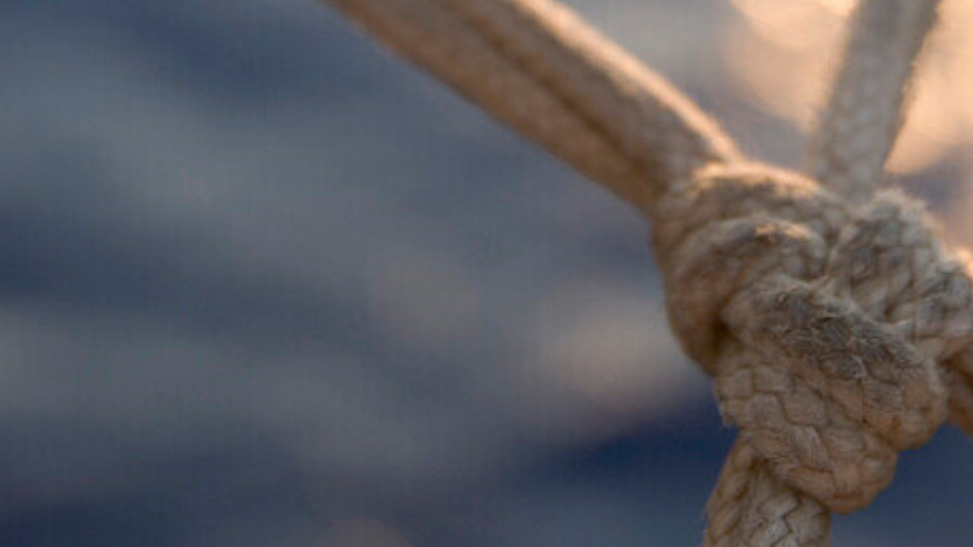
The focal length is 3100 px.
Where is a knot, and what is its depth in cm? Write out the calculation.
Pixel: (818, 318)
Endpoints: (693, 177), (927, 435)
Span in the image = sqrt((927 - 693)^2 + (435 - 177)^2) = 348 px
Physical span ≈ 3.5 cm
Depth = focal length * physical span / span in the image = 3100 * 3.5 / 348 = 31.2 cm
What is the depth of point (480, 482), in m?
0.417
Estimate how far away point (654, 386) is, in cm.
43.6
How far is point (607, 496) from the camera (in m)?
0.418
